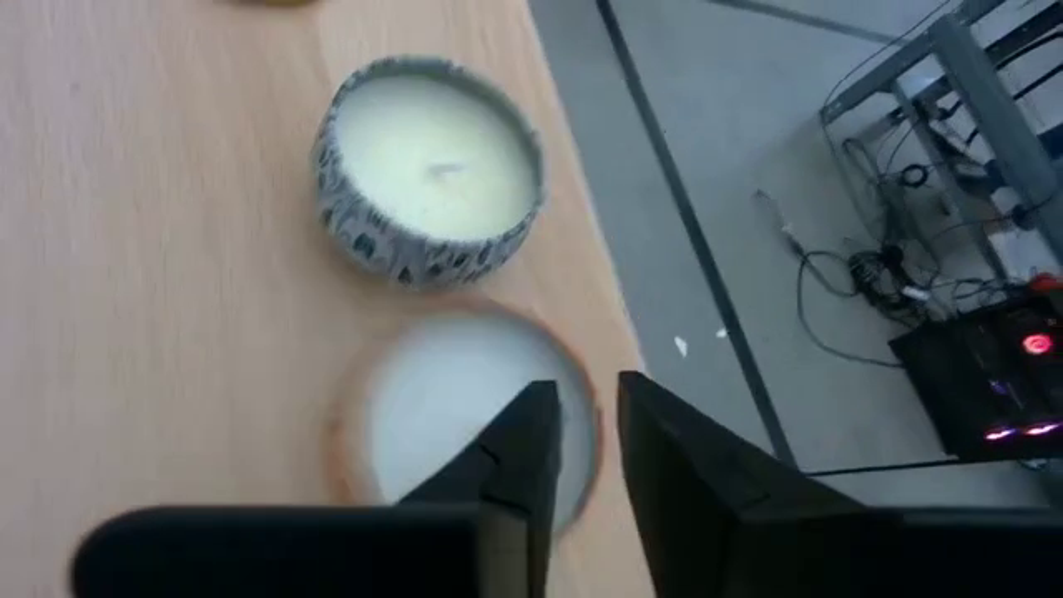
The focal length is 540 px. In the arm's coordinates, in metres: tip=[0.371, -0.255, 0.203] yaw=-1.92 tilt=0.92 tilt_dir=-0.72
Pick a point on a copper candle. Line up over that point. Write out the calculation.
Copper candle: at (457, 417)
Where the gripper would land: (492, 445)
Gap right in the image ≈ -0.011 m
Gap up in the image ≈ 0.007 m
Image right, in the arm's axes = (cos(yaw), sin(yaw)) = (cos(-1.92), sin(-1.92)) = (-0.342, -0.940)
Image up, in the arm's axes = (-sin(yaw), cos(yaw)) = (0.940, -0.342)
Move = gap right · image right + gap up · image up = -0.011 · (-0.342, -0.940) + 0.007 · (0.940, -0.342) = (0.010, 0.008) m
Goal = tip + move = (0.371, -0.255) + (0.010, 0.008) = (0.381, -0.247) m
Length of the move = √(0.010² + 0.008²) = 0.013 m
Lined up already (within 0.02 m)? 0.013 < 0.02, so yes
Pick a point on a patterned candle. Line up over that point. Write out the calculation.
Patterned candle: at (429, 171)
Where the gripper would land: (492, 445)
Gap right in the image ≈ -0.034 m
Gap up in the image ≈ 0.060 m
Image right, in the arm's axes = (cos(yaw), sin(yaw)) = (cos(-1.92), sin(-1.92)) = (-0.342, -0.940)
Image up, in the arm's axes = (-sin(yaw), cos(yaw)) = (0.940, -0.342)
Move = gap right · image right + gap up · image up = -0.034 · (-0.342, -0.940) + 0.060 · (0.940, -0.342) = (0.068, 0.011) m
Goal = tip + move = (0.371, -0.255) + (0.068, 0.011) = (0.439, -0.244) m
Length of the move = √(0.068² + 0.011²) = 0.069 m
Lined up already (within 0.02 m)? 0.069 ≥ 0.02, so no
